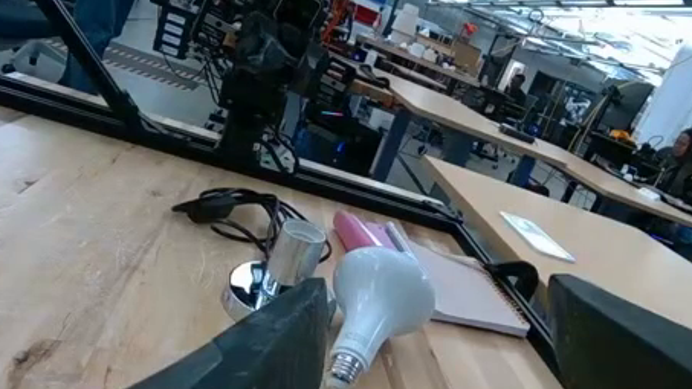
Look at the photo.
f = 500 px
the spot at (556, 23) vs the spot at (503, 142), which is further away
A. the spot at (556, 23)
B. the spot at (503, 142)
A

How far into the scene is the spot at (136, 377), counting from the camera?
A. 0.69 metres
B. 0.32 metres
B

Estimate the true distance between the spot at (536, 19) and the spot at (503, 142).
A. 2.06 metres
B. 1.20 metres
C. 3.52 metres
C

